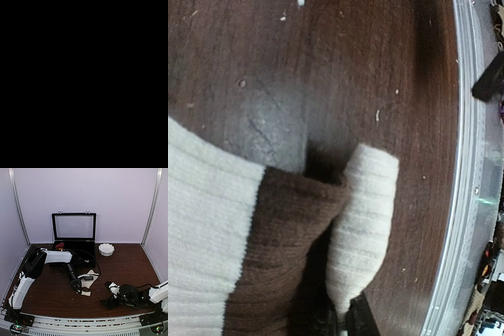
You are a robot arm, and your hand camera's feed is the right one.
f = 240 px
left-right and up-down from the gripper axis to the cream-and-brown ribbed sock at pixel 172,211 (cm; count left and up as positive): (+3.9, +6.1)
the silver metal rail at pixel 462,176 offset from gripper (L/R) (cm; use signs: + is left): -12.8
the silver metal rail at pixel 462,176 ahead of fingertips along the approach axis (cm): 14.4
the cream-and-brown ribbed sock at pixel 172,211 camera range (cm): 4.4
